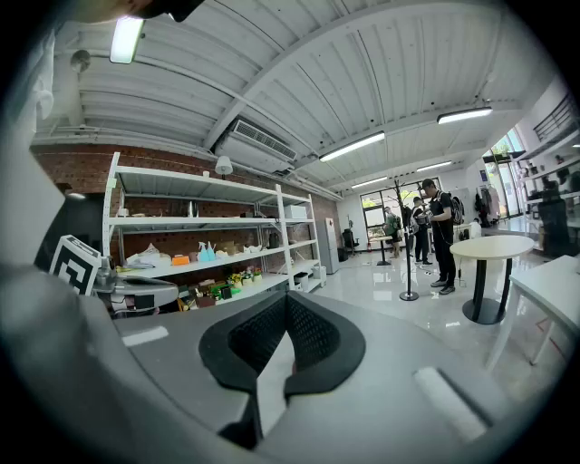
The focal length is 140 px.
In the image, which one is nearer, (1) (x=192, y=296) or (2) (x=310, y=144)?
(1) (x=192, y=296)

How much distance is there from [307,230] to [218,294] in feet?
9.148

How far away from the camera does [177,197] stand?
1.351 m

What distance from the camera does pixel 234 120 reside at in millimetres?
1487

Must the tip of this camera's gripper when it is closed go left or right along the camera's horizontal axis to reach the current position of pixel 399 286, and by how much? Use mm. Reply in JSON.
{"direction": "right", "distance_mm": 1808}

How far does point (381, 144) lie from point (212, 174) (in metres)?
3.379

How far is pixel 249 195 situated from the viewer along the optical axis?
1889 mm

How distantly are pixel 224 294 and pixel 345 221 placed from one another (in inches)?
219.09

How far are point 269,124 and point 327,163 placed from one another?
1.863m

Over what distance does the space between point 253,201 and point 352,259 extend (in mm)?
3874

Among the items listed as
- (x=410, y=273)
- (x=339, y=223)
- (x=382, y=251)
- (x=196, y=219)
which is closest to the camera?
(x=196, y=219)

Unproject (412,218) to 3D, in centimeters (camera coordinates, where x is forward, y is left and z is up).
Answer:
(241.3, -269.9, 25.4)

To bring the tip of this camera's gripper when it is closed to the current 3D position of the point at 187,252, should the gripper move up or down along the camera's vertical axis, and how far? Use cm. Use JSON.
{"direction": "down", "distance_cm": 21.6}

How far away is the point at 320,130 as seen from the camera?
6.501 ft

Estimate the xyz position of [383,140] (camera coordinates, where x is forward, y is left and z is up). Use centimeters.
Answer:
(220.6, -194.4, 187.8)

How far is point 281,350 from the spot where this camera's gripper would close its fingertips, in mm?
1532

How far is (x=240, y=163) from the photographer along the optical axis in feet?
6.873

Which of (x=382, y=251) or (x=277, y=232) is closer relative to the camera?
(x=277, y=232)

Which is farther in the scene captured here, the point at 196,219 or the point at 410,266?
the point at 410,266

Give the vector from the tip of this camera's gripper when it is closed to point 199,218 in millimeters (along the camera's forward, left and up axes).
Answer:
(948, 771, 153)

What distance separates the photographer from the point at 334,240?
360.3 centimetres

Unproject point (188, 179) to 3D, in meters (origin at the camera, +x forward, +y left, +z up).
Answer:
(1.031, 0.912, 0.457)

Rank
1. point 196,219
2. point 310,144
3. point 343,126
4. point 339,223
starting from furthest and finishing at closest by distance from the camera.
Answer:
1. point 339,223
2. point 310,144
3. point 343,126
4. point 196,219

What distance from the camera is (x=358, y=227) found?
17.614 ft

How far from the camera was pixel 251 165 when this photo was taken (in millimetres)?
2226

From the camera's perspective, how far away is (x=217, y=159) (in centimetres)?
180.8

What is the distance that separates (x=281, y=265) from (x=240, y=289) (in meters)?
1.348
